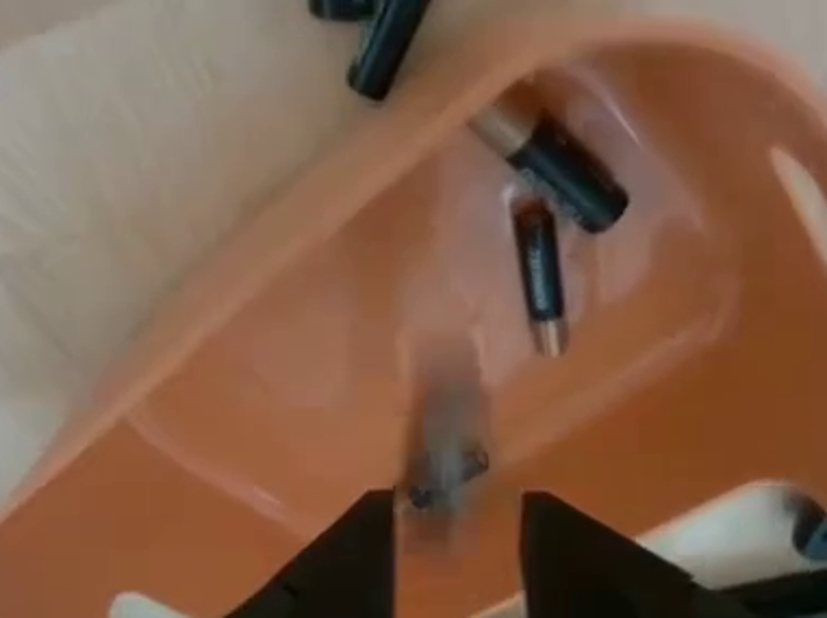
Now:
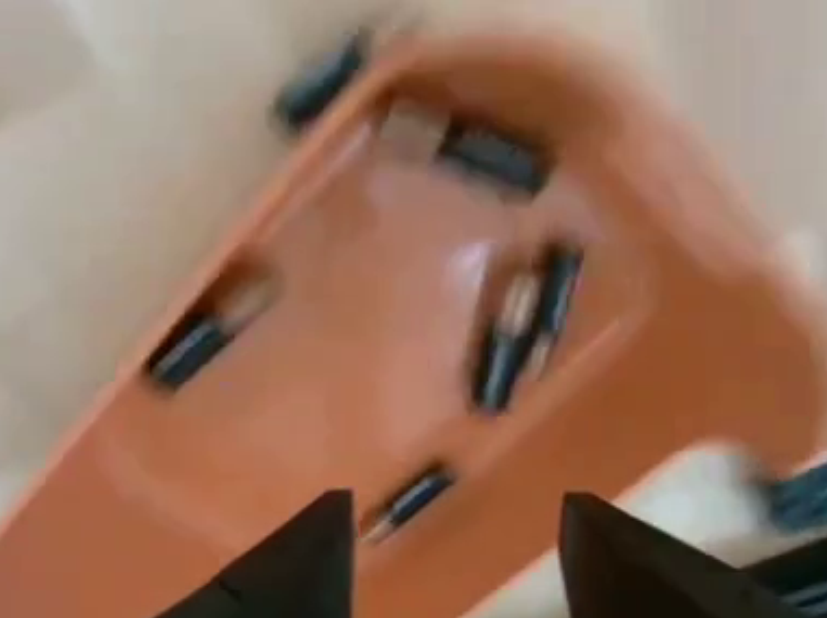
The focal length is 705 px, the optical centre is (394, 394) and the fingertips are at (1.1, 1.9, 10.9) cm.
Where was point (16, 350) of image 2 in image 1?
[34, 281]
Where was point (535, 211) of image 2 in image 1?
[606, 238]
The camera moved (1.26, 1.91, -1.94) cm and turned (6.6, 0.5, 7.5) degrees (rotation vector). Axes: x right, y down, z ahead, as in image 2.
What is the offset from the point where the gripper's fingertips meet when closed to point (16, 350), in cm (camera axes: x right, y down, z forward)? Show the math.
In image 1: (34, 281)
Lens distortion: small
Without the rotation = (34, 281) rotated by (-6.6, -0.5, -7.5) degrees = (23, 411)
Parallax in y = 411 - 350 = 61 px
Pixels from centre = 411 - 394 = 17 px
Depth = (focal length * move down - pixels from centre * move ahead) / parallax = (705 * 1.91 - 17 * (-1.94)) / 61 = (1346.55 - (-32.98)) / 61 = 1379.53 / 61 = 22.6 cm
Right of the camera = (x - centre x) * depth / focal length = (16 - 394) * 22.6 / 705 = -12.1 cm
Down from the camera = (y - centre y) * depth / focal length = (350 - 394) * 22.6 / 705 = -1.4 cm
Offset = (right, down, depth) - fingertips = (-12.1, -1.4, 22.6) - (1.1, 1.9, 10.9) = (-13.2, -3.3, 11.7) cm
If I closed now, would that point be between the fingertips? no
